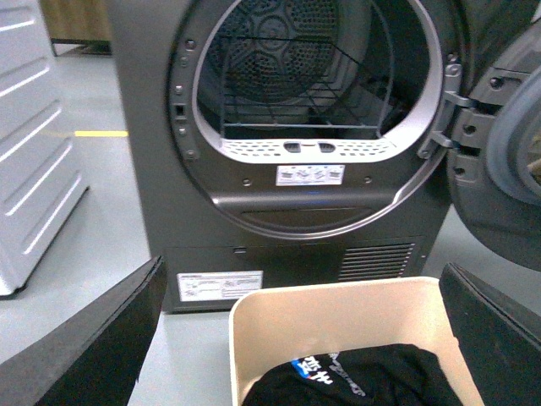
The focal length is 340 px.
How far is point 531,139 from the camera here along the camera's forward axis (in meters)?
0.431

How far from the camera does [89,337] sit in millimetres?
66

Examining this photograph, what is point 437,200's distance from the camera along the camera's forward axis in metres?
0.618

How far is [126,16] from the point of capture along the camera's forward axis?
1.309 feet

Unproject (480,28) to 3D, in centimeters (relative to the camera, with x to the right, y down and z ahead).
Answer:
(28.6, -24.4, 45.4)

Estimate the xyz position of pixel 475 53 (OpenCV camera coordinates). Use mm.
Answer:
(289, -217, 470)

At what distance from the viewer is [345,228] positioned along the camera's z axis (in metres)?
0.628

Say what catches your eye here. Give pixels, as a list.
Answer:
- white cabinet (34, 169)
- hamper (338, 313)
- black garment (355, 380)

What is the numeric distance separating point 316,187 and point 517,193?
0.970 feet

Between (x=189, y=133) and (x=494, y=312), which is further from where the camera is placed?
(x=189, y=133)

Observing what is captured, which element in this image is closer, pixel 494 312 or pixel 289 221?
pixel 494 312

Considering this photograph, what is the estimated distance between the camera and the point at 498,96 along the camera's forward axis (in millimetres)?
445

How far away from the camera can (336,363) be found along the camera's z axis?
0.529 meters

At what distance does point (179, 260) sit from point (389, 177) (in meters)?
0.401

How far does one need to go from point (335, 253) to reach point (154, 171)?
1.186ft

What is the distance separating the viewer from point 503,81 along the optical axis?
0.445 meters

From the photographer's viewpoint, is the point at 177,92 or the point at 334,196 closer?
the point at 177,92

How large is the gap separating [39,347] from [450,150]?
0.574m
